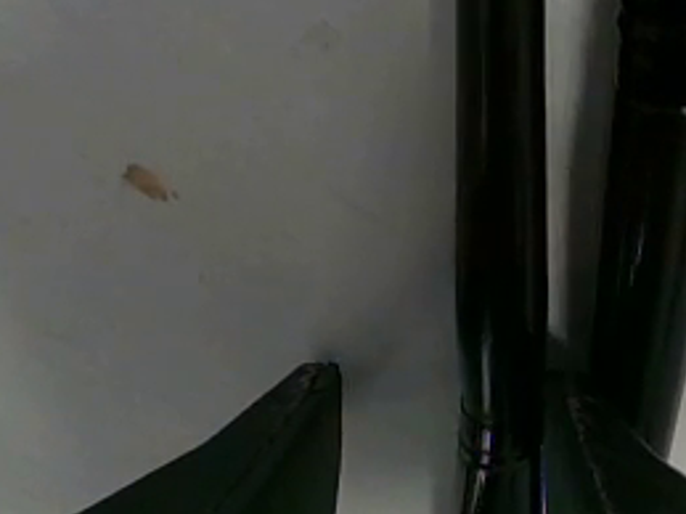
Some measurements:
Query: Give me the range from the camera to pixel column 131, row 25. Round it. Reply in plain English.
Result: It's about 12 cm away.
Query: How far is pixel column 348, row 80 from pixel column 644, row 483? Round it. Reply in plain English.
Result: I'd say 6 cm.
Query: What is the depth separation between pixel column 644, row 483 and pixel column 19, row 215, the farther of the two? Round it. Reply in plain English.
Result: That's about 4 cm.
